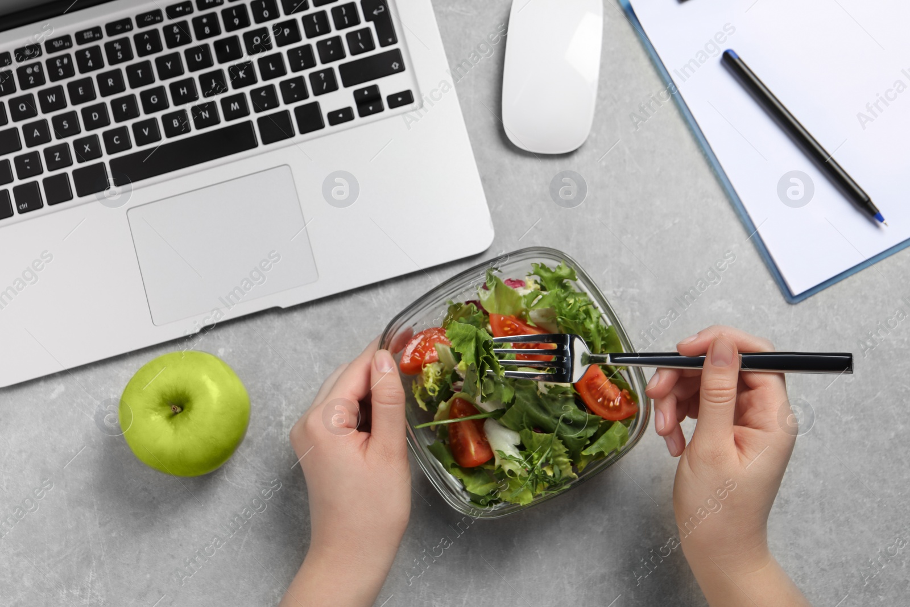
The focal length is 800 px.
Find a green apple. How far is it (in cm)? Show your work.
Pixel: (185, 413)
Opposite edges: (122, 429), (248, 396)
Size in pixels = √((248 − 122)² + (429 − 396)²) = 130 px
Actual size ≈ 7.8 cm
Distance = focal length × actual size ÷ size in pixels = 800 × 7.8 ÷ 130 = 48.0 cm
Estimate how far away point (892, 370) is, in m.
0.51
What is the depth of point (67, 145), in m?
0.48
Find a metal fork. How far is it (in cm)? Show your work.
Pixel: (583, 358)
Opposite edges: (493, 350), (851, 363)
Size in pixels = √((851 − 493)² + (363 − 350)²) = 358 px
Actual size ≈ 19.0 cm
Distance = focal length × actual size ÷ size in pixels = 800 × 19.0 ÷ 358 = 42.5 cm
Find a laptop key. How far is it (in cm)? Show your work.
Pixel: (186, 151)
Opposite edges: (112, 171), (267, 116)
Size in pixels = √((267 − 112)² + (171 − 116)²) = 164 px
Actual size ≈ 9.9 cm
Distance = focal length × actual size ÷ size in pixels = 800 × 9.9 ÷ 164 = 48.3 cm
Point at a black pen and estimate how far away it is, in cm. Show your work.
Pixel: (799, 133)
Opposite edges: (724, 52), (886, 224)
Size in pixels = √((886 − 724)² + (224 − 52)²) = 236 px
Actual size ≈ 14.9 cm
Distance = focal length × actual size ÷ size in pixels = 800 × 14.9 ÷ 236 = 50.5 cm
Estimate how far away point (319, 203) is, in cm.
48.5
